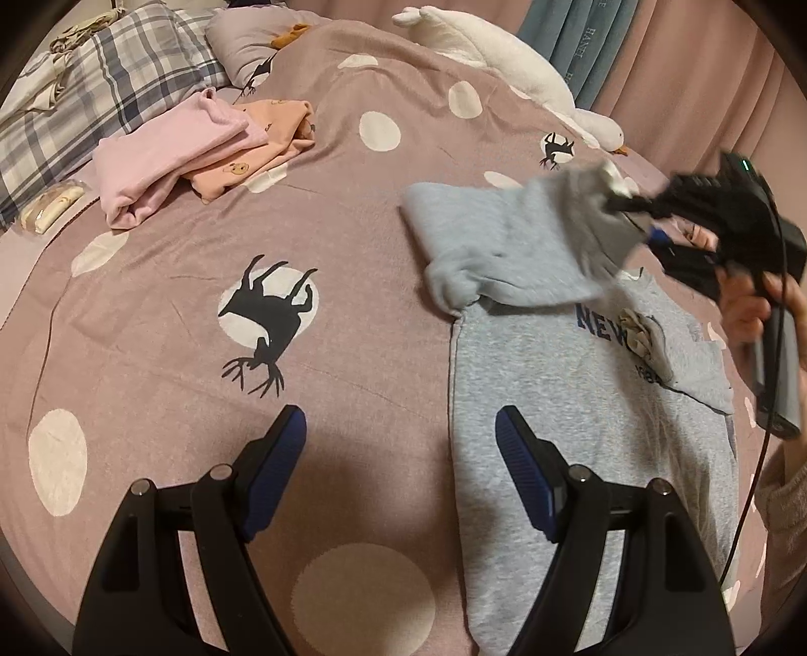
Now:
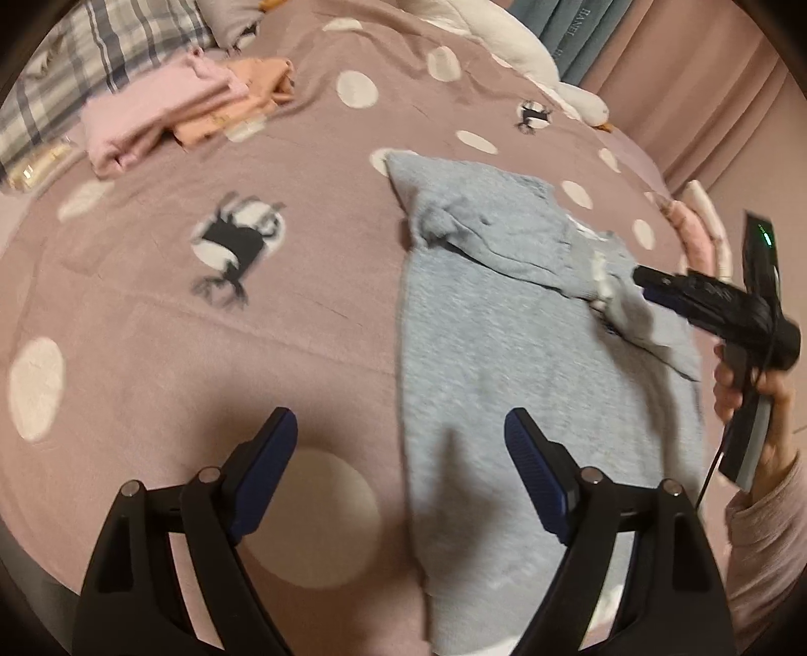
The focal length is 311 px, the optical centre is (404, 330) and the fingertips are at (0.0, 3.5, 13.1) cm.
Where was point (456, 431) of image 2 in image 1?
[507, 514]
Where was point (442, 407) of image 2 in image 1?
[496, 493]
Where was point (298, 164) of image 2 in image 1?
[325, 219]
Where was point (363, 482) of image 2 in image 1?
[418, 570]
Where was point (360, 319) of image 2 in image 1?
[406, 403]
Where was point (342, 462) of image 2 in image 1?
[395, 553]
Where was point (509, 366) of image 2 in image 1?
[557, 439]
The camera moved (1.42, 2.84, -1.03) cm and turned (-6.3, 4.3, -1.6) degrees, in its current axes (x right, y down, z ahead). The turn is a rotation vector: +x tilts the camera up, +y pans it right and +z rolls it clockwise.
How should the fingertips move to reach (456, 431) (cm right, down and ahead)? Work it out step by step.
In image 1: (507, 514)
Lens distortion: too large to triangulate
Depth by eye ≈ 16.0 cm
Right of the camera ≈ 2.8 cm
Down from the camera ≈ 5.5 cm
From the fingertips = (right, down, depth) − fingertips = (2.8, 5.5, 16.0) − (0.0, 3.5, 13.1) = (2.8, 2.0, 2.9) cm
Would the fingertips close on that exact spot? no
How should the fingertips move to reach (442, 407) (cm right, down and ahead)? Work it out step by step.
In image 1: (496, 493)
Lens distortion: too large to triangulate
Depth by eye ≈ 16.5 cm
Right of the camera = (x − centre x) × depth ÷ focal length = (442 − 404) × 16.5 ÷ 311 = 2.0 cm
Down from the camera = (y − centre y) × depth ÷ focal length = (407 − 330) × 16.5 ÷ 311 = 4.1 cm
From the fingertips = (right, down, depth) − fingertips = (2.0, 4.1, 16.5) − (0.0, 3.5, 13.1) = (2.0, 0.6, 3.4) cm
Would the fingertips close on that exact spot? no
